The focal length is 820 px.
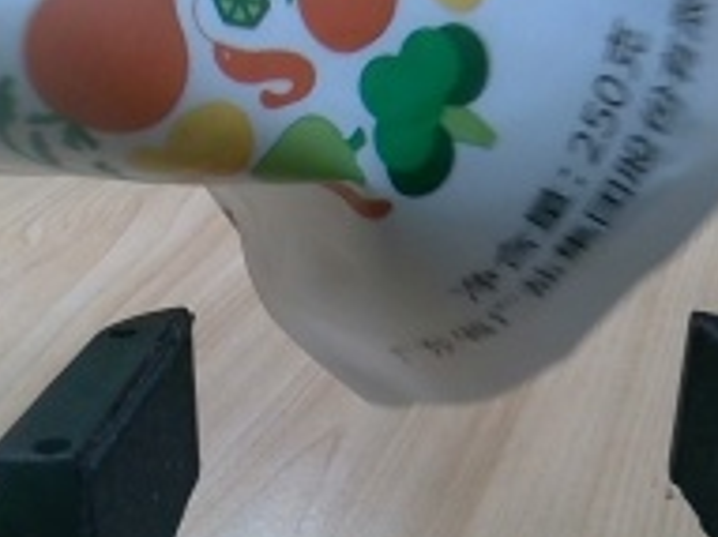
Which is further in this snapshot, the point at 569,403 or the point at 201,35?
the point at 569,403

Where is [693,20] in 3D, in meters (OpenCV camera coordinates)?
(0.035, -0.026, 0.086)

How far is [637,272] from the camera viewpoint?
9.5 centimetres

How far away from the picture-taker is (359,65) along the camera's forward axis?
7.8 centimetres

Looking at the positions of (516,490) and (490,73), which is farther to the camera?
(516,490)

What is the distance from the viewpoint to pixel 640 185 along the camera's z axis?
8.9 cm

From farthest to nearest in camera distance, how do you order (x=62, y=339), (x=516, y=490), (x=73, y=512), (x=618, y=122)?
(x=62, y=339), (x=516, y=490), (x=618, y=122), (x=73, y=512)

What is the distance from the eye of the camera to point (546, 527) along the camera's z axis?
0.607 ft

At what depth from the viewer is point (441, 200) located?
84 mm

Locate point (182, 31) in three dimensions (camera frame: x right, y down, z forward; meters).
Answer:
(-0.015, -0.020, 0.071)

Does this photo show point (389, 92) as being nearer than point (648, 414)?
Yes

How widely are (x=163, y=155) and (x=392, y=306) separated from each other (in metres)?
0.034

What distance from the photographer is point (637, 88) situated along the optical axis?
0.280ft

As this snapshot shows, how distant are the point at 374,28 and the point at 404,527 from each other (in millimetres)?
136

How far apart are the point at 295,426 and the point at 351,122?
0.488ft

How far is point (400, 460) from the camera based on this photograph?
8.05 inches

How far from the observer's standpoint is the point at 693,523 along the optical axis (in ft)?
0.610

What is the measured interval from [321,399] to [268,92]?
159 millimetres

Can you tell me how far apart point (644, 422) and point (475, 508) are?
5.8 centimetres

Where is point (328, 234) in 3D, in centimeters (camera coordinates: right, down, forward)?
(-0.3, -0.4, 9.4)

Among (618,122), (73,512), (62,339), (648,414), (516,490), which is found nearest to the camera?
(73,512)

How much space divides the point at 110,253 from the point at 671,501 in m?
0.205

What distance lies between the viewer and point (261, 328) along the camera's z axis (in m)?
0.256
